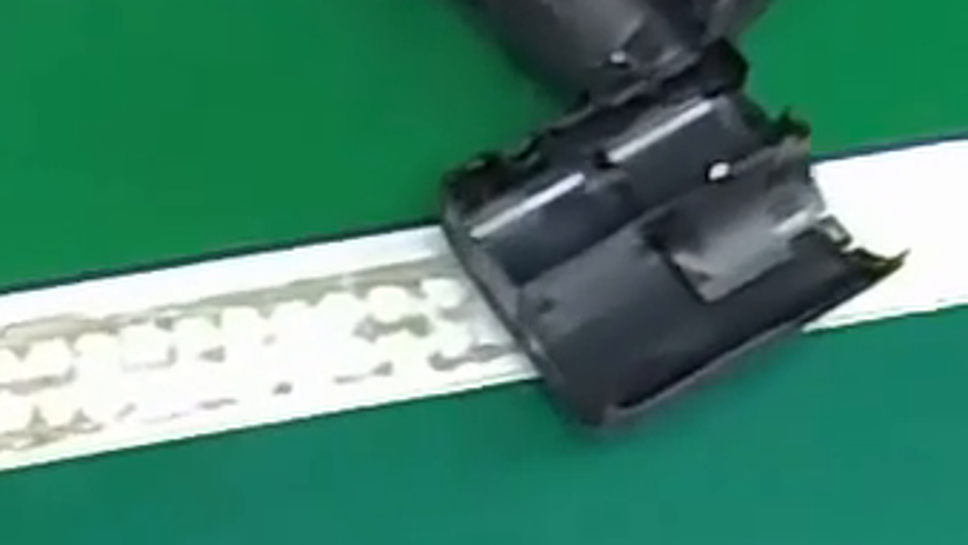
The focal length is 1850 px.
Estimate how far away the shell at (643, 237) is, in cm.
40.6
